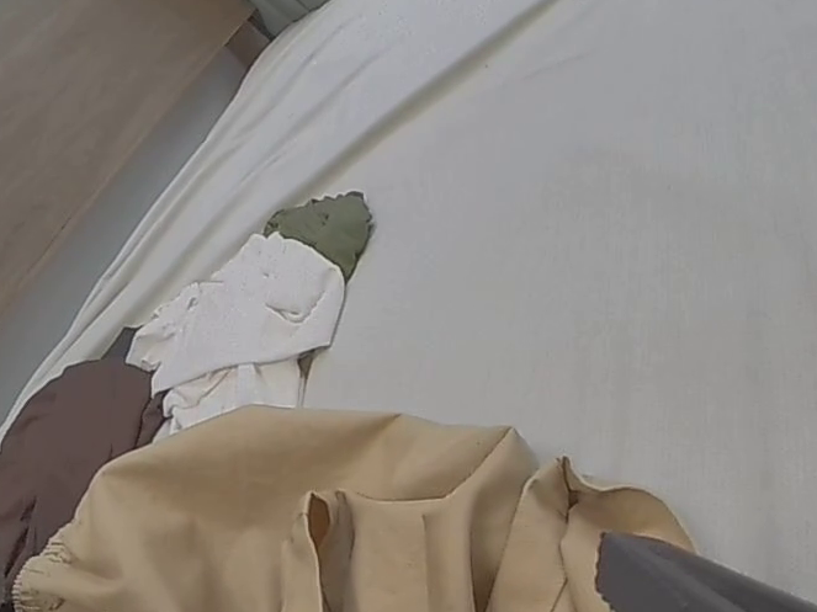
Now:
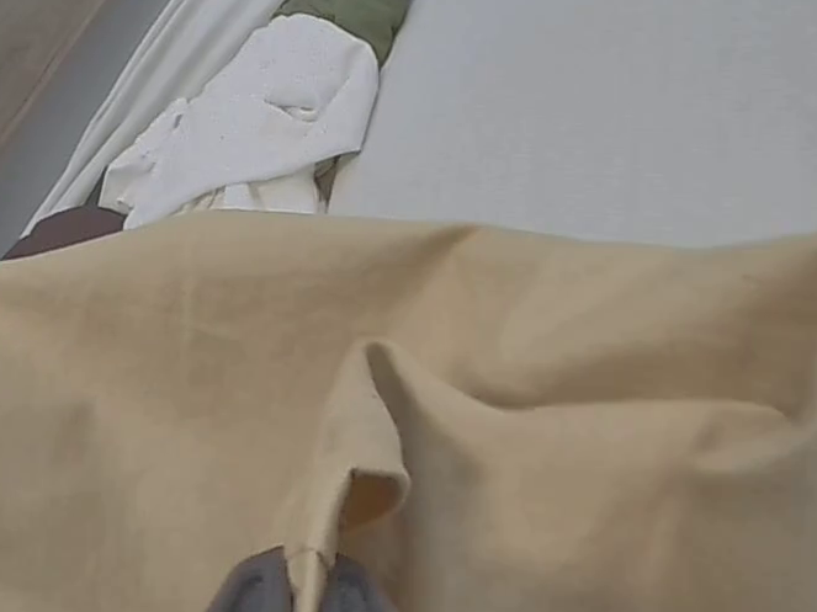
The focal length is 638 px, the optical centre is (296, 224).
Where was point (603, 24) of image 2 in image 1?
[483, 279]
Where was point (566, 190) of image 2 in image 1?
[449, 385]
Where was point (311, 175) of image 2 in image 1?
[296, 361]
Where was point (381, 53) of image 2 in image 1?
[346, 274]
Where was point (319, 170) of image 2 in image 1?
[301, 358]
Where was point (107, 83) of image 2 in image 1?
[112, 244]
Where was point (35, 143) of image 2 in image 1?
[46, 292]
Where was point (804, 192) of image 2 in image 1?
[566, 394]
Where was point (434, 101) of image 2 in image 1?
[379, 316]
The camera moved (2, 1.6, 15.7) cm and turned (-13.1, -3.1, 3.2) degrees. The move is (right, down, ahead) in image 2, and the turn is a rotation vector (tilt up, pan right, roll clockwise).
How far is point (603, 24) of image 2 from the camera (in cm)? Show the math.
In image 1: (483, 279)
Lens distortion: too large to triangulate
Depth ≈ 22.7 cm
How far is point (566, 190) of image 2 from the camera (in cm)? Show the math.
In image 1: (449, 385)
Lens distortion: too large to triangulate
Depth ≈ 20.3 cm
